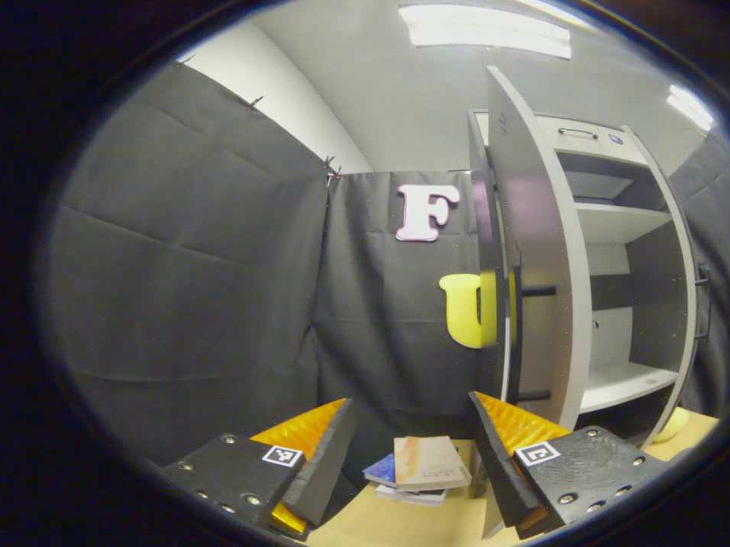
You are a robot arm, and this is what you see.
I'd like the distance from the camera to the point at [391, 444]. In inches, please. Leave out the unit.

31.5

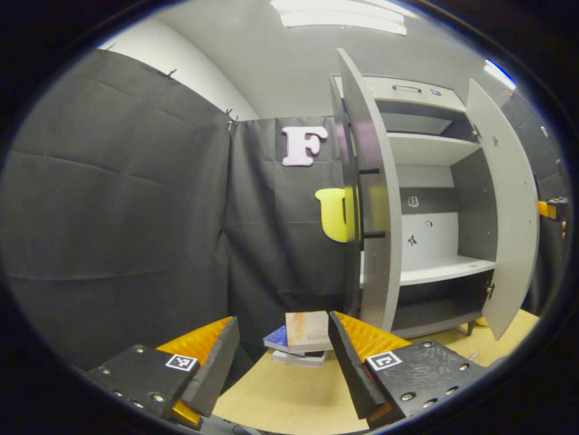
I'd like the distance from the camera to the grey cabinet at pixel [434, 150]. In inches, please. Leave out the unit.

20.1

